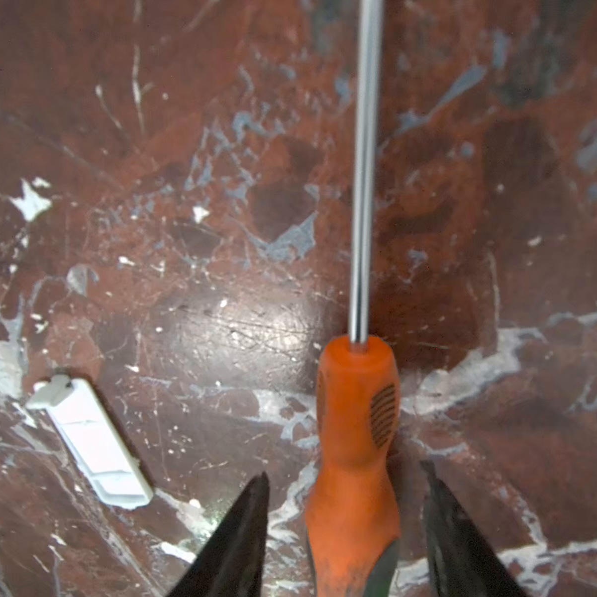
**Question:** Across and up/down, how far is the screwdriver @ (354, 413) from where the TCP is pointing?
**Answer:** 0.4 centimeters right and 3.0 centimeters up.

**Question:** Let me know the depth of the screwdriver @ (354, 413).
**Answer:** Roughly 8.0 centimeters.

